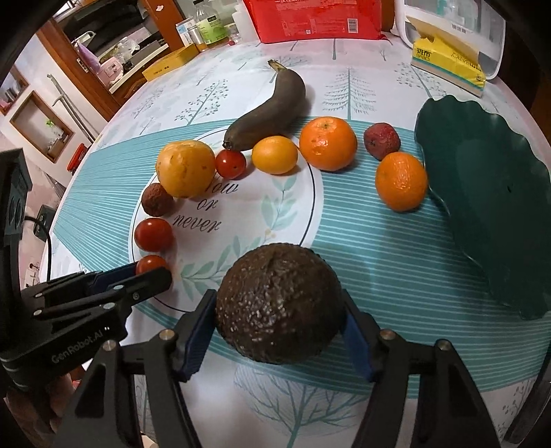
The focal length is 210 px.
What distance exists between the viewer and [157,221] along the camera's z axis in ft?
0.51

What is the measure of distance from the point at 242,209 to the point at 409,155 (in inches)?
5.14

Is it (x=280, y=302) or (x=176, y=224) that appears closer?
(x=280, y=302)

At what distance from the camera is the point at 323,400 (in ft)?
0.33

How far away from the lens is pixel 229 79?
27.3cm

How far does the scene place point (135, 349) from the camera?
0.213ft

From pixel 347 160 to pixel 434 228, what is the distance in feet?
0.27

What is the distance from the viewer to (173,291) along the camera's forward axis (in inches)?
6.00

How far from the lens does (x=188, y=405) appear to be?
0.11 meters

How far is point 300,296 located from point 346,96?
0.23 meters

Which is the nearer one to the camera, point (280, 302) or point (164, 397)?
point (164, 397)

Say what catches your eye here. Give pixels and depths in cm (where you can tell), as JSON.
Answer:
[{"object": "green dish", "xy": [489, 214]}, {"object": "avocado", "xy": [279, 303], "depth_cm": 8.0}]

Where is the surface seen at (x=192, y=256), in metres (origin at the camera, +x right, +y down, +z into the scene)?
(-0.068, 0.015, 0.160)

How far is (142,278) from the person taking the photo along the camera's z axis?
12.2 centimetres

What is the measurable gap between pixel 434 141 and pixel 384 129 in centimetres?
4.4

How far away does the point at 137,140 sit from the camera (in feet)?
0.90

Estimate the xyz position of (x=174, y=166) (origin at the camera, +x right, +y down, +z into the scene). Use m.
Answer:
(-0.078, -0.054, 0.141)

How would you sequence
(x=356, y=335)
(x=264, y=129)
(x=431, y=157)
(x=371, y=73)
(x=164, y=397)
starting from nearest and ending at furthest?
1. (x=164, y=397)
2. (x=356, y=335)
3. (x=431, y=157)
4. (x=264, y=129)
5. (x=371, y=73)
